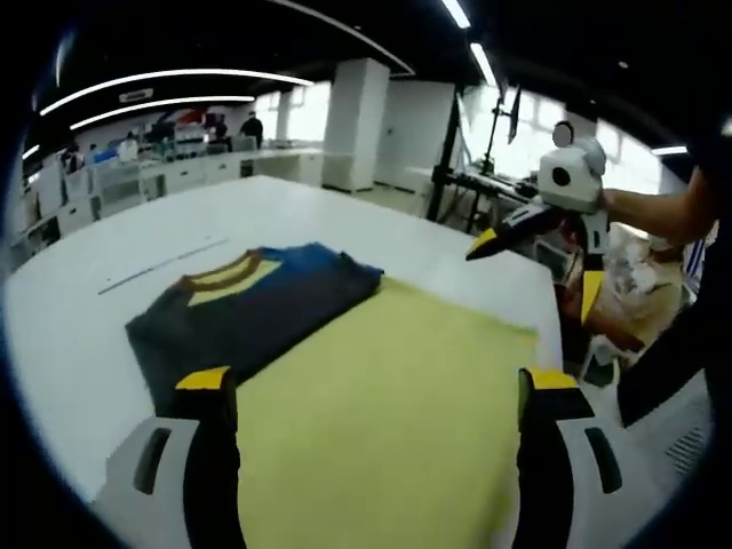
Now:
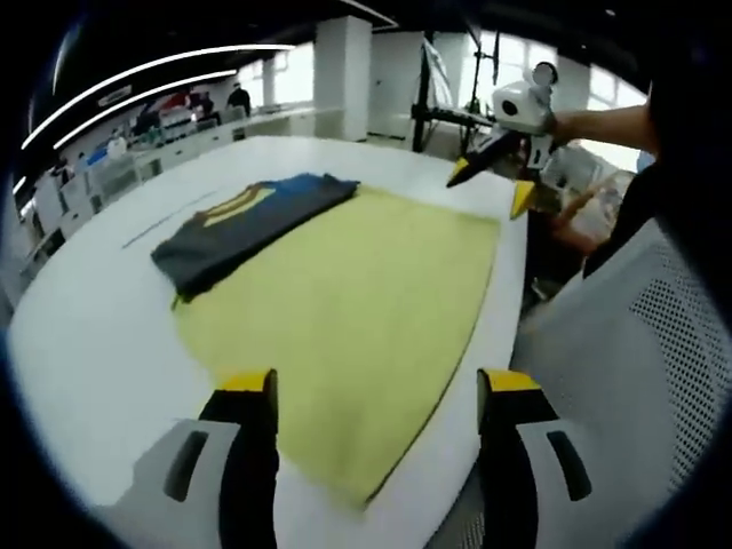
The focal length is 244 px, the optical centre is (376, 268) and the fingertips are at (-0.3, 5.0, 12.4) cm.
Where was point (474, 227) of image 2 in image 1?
[511, 340]
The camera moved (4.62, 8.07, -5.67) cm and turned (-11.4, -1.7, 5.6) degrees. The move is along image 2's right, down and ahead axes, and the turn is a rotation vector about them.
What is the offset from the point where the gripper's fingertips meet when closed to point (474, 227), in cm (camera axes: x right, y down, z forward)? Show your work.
In image 1: (511, 340)
Lens distortion: too large to triangulate
Depth ~ 32.5 cm
Right of the camera ~ 14.0 cm
Down from the camera ~ -5.9 cm
From the fingertips = (right, down, depth) - fingertips = (14.0, -5.9, 32.5) - (-0.3, 5.0, 12.4) = (14.3, -10.9, 20.1) cm
Between the fingers? no
